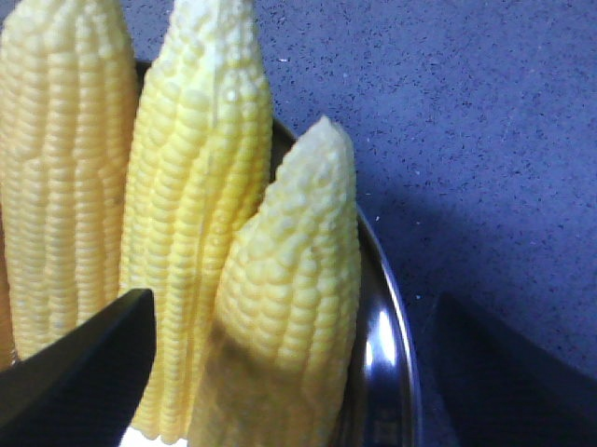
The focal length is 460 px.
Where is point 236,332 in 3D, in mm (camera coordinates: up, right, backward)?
(-34, -17, -129)

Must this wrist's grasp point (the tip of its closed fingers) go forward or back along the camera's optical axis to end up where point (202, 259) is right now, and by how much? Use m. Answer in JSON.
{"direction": "forward", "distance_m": 0.019}

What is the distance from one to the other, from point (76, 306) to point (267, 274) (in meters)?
0.084

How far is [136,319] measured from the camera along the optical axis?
0.336 feet

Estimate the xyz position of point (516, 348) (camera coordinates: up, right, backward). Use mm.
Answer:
(-27, 42, -91)

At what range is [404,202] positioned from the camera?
0.968 ft

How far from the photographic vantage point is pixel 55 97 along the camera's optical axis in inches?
5.23

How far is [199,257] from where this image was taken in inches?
5.47

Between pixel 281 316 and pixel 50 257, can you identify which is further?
pixel 50 257

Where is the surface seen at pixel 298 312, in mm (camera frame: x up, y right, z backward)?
(-27, 0, -124)

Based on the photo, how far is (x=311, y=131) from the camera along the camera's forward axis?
12.1 cm

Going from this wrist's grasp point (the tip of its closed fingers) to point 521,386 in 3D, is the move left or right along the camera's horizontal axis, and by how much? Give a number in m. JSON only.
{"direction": "right", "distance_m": 0.037}

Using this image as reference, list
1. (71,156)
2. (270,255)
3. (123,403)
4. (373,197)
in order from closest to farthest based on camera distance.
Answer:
1. (123,403)
2. (270,255)
3. (71,156)
4. (373,197)

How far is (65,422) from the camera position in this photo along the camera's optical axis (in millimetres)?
73

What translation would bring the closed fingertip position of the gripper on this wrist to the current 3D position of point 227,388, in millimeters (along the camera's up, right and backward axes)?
(-22, -21, -14)

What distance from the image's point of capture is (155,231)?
5.30 inches

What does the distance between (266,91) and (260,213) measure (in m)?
0.035

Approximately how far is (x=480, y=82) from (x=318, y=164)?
238 millimetres

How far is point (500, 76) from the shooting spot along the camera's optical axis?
310mm

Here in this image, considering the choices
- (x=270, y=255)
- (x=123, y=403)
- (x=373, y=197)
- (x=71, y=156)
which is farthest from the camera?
(x=373, y=197)

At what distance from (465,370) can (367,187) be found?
0.675 feet

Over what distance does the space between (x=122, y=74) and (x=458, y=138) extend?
0.226 m

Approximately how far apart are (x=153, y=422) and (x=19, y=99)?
0.114 meters

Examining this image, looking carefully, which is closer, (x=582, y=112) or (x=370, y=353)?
(x=370, y=353)

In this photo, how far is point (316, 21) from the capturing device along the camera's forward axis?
33.6 centimetres

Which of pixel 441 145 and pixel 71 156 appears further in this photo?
pixel 441 145

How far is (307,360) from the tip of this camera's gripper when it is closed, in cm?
1.3
